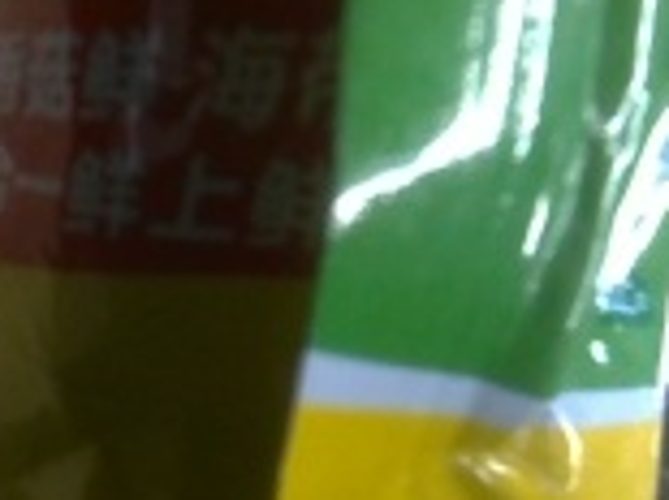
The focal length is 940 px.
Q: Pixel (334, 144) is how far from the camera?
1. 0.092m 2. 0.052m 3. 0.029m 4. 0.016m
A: 2
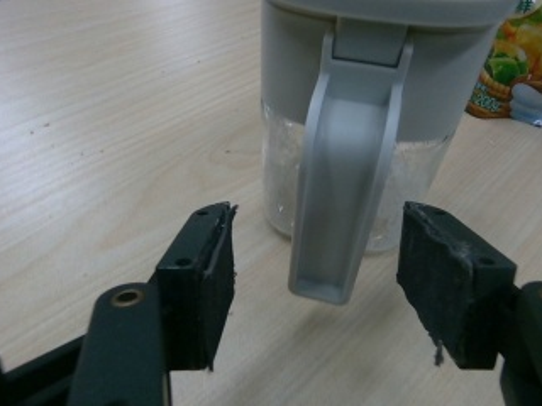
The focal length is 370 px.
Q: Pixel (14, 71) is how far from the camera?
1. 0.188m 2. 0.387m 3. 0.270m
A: 3
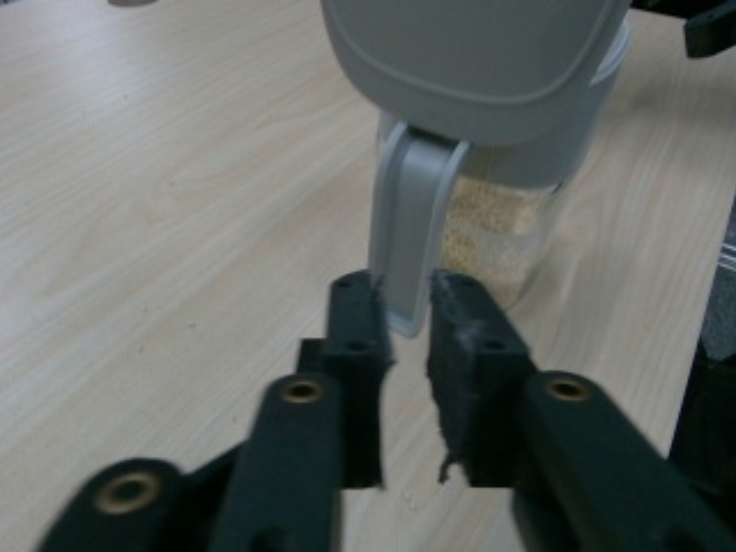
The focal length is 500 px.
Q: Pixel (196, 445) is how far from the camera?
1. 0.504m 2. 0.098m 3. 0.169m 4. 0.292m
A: 3
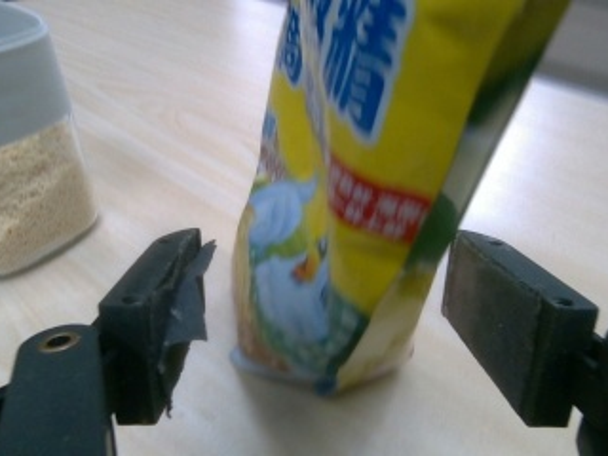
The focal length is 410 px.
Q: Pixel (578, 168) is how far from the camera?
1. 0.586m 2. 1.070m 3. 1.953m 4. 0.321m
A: 4
